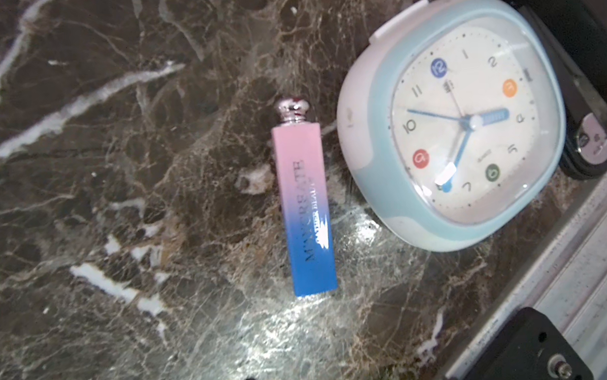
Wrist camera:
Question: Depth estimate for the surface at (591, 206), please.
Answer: about 0.183 meters

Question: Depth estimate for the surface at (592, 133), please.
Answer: about 0.168 meters

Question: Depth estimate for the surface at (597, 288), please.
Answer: about 0.188 meters

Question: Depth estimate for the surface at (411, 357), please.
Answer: about 0.178 meters

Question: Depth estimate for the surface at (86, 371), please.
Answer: about 0.158 meters

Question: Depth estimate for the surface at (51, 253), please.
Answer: about 0.152 meters

